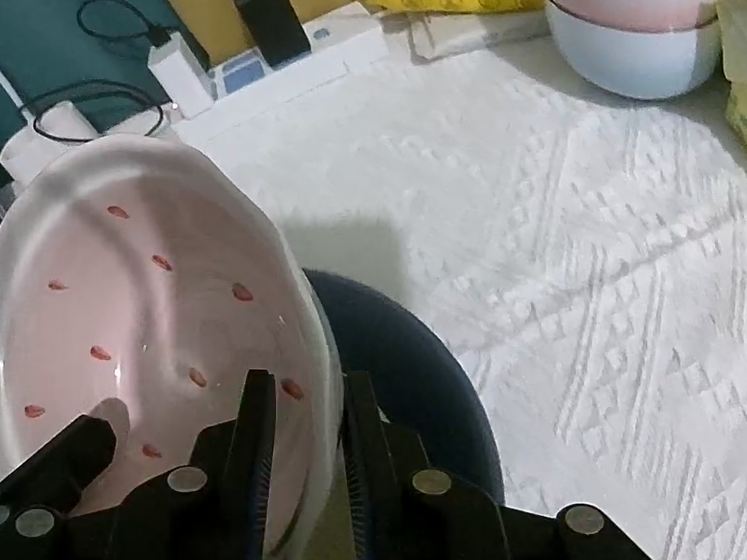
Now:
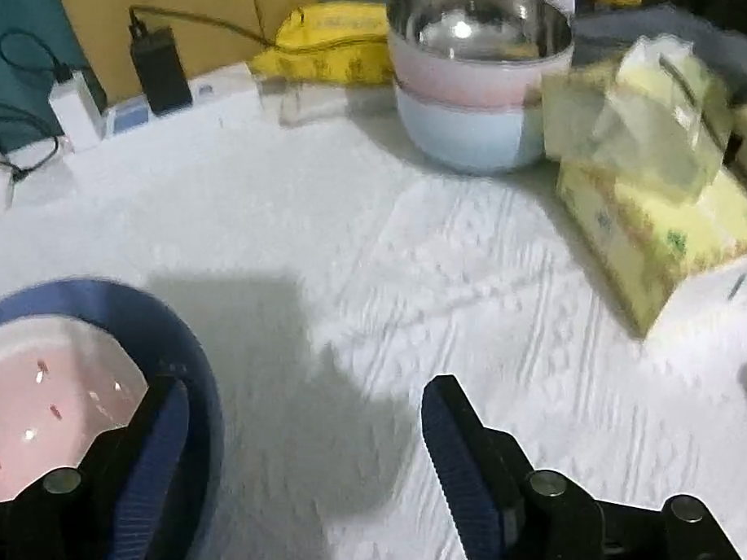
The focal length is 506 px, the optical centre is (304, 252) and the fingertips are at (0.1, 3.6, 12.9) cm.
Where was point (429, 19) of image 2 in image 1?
out of view
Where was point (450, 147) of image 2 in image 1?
[618, 74]
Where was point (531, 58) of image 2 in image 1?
out of view
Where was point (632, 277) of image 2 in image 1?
out of view
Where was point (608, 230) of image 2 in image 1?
out of view
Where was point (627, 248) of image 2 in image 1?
out of view
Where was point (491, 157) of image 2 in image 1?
[664, 83]
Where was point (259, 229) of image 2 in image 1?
[422, 182]
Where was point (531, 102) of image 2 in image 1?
[704, 21]
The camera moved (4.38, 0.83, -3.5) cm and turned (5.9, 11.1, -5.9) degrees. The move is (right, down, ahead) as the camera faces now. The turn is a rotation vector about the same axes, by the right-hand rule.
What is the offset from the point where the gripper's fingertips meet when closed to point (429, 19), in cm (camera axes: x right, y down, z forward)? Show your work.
In image 1: out of view, so can't triangulate
Estimated depth ≈ 30.1 cm
Right of the camera ≈ 8.3 cm
Down from the camera ≈ -15.3 cm
Offset = (right, down, depth) − fingertips = (8.3, -15.3, 30.1) − (0.1, 3.6, 12.9) = (8.2, -18.9, 17.2) cm
Would the fingertips close on that exact spot? no
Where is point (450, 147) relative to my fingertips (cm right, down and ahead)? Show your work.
In image 1: (618, 74)
Lens distortion: too large to triangulate
Estimated depth ≈ 29.5 cm
Right of the camera ≈ 8.9 cm
Down from the camera ≈ -6.4 cm
Offset = (right, down, depth) − fingertips = (8.9, -6.4, 29.5) − (0.1, 3.6, 12.9) = (8.8, -10.0, 16.6) cm
Would the fingertips close on that exact spot? no
